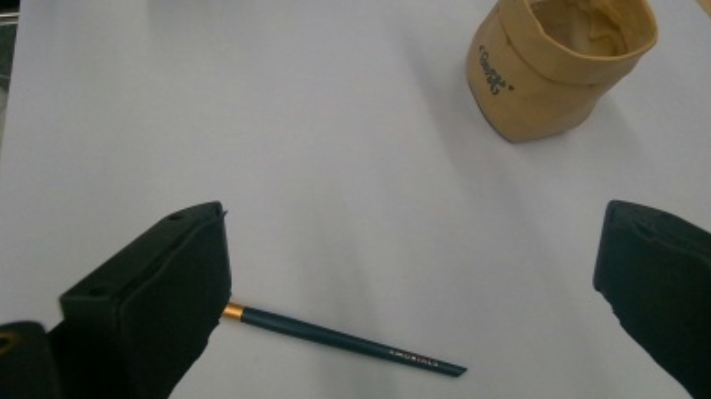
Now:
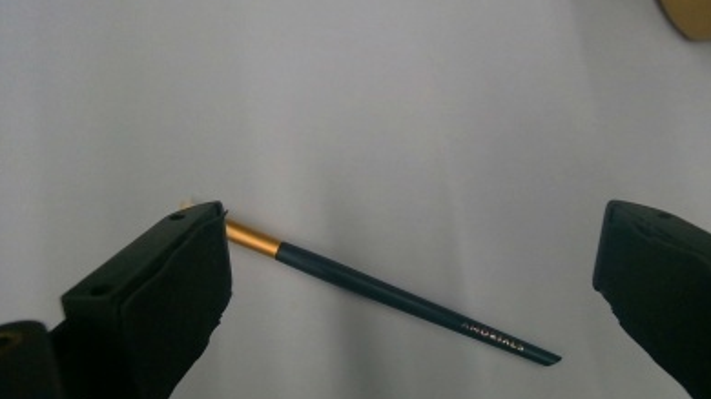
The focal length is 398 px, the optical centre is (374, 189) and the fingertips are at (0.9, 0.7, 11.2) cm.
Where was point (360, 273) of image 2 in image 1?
[309, 324]
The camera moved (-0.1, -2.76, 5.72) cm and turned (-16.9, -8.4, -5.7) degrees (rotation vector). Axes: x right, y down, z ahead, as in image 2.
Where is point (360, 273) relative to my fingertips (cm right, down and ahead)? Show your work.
In image 1: (309, 324)
Lens distortion: small
With the camera's turn undone = (309, 324) rotated by (16.9, 8.4, 5.7) degrees = (363, 197)
Parallax in y = 197 - 273 = -76 px
Pixels from centre = 197 - 189 = 8 px
Depth = (focal length * move down - pixels from centre * move ahead) / parallax = (398 * (-2.76) - 8 * 5.72) / (-76) = (-1098.48 - 45.76) / (-76) = -1144.24 / (-76) = 15.1 cm
Right of the camera = (x - centre x) * depth / focal length = (360 - 374) * 15.1 / 398 = -0.5 cm
Down from the camera = (y - centre y) * depth / focal length = (273 - 189) * 15.1 / 398 = 3.2 cm
Offset = (right, down, depth) - fingertips = (-0.5, 3.2, 15.1) - (0.9, 0.7, 11.2) = (-1.4, 2.5, 3.9) cm
Would the fingertips close on that exact spot? no
